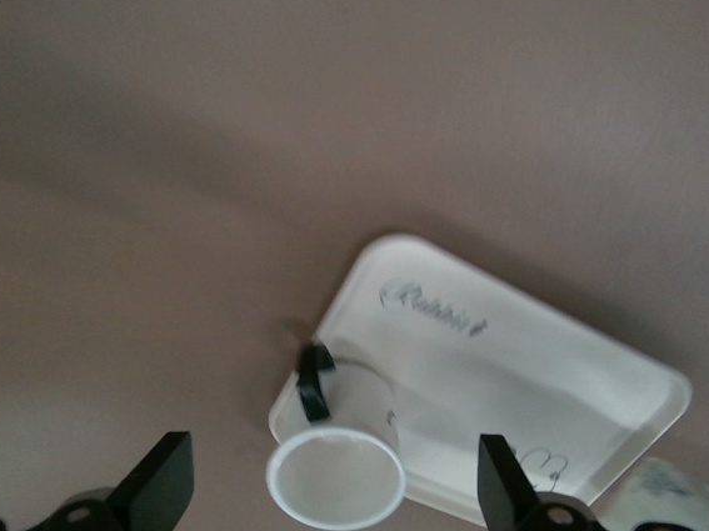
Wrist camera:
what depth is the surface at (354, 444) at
40.5 cm
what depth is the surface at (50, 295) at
37.3 cm
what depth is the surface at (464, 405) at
40.4 cm
